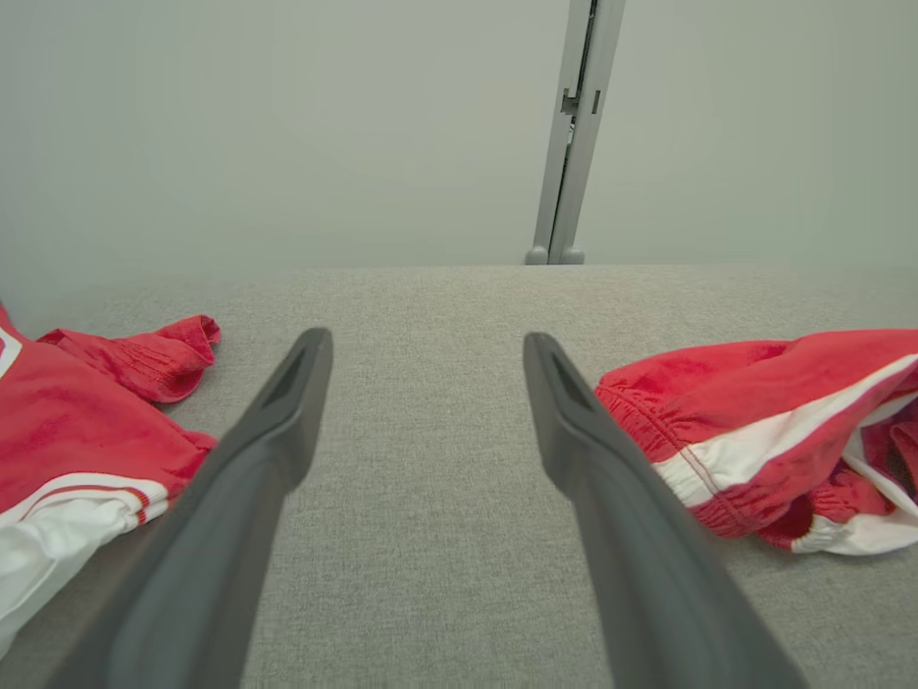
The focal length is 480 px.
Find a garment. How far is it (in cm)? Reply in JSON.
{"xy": [826, 440], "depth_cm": 20.2}
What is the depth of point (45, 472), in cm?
22.6
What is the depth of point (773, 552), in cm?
22.5
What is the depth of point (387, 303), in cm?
41.2
